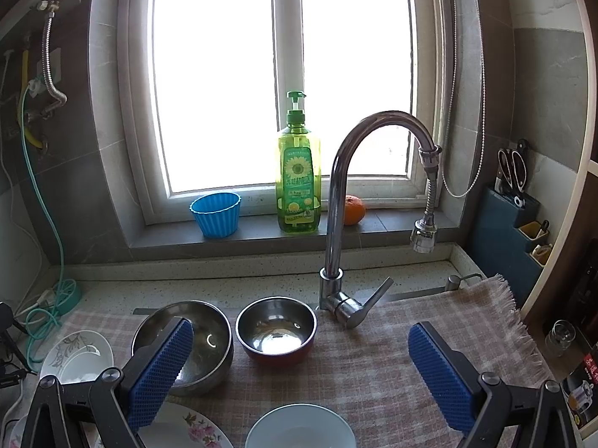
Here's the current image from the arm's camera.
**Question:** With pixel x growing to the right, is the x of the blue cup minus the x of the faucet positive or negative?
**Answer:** negative

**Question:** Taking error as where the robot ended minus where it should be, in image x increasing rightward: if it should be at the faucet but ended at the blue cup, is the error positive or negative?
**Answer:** negative

